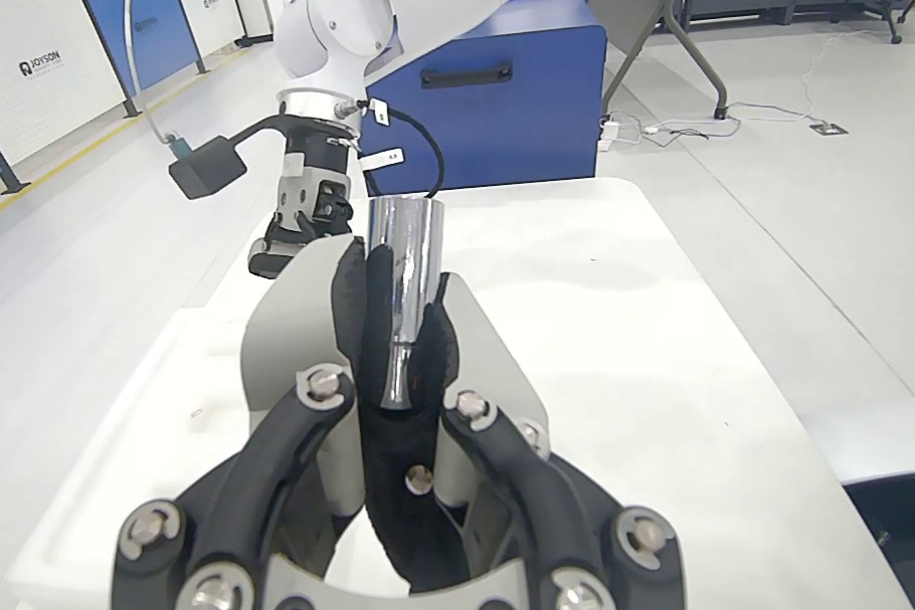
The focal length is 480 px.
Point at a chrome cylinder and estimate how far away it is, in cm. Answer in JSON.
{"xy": [406, 268], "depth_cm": 12.6}
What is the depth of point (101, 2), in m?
3.791
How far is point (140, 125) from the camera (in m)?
3.869
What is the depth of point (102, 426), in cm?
41.6
